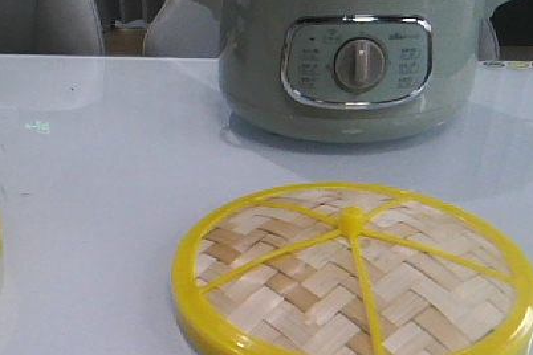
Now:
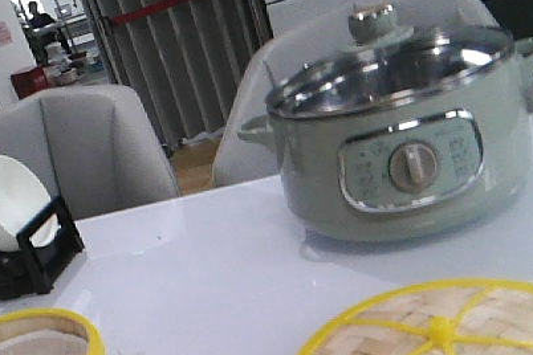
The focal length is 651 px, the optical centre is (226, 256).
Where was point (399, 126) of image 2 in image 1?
[356, 17]
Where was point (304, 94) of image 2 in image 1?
out of view
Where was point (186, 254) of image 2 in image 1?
[98, 112]
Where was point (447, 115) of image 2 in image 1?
[406, 20]
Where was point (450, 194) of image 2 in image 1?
[387, 103]
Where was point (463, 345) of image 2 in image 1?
[369, 239]
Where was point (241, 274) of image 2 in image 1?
[154, 143]
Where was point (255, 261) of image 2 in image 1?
[171, 134]
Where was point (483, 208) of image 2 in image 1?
[413, 129]
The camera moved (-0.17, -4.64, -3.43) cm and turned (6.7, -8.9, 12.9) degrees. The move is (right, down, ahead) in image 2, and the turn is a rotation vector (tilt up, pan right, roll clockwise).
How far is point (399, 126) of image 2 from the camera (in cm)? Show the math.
In image 1: (356, 17)
Lens distortion: small
Without the rotation = (356, 17) rotated by (-6.7, 8.9, -12.9) degrees = (408, 59)
Parallax in y = 59 − 126 = -67 px
Pixels from centre = 59 − 256 = -197 px
Depth = (focal length × move down − pixels from centre × move ahead) / parallax = (651 × (-4.64) − (-197) × (-3.43)) / (-67) = (-3020.64 − 675.71) / (-67) = -3696.35 / (-67) = 55.2 cm
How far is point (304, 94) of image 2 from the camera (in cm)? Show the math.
In image 1: out of view, so can't triangulate
Estimated depth ≈ 69.2 cm
